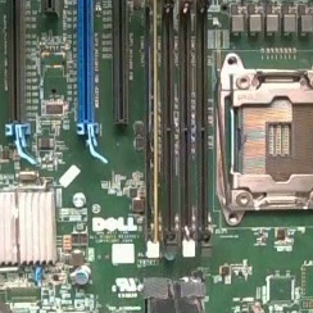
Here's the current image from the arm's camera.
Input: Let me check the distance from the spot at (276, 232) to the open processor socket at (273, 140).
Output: 2.3in.
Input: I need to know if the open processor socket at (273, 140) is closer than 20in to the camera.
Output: Yep.
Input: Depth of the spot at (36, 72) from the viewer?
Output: 11.9in.
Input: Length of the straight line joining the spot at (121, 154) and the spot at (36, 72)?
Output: 2.8in.
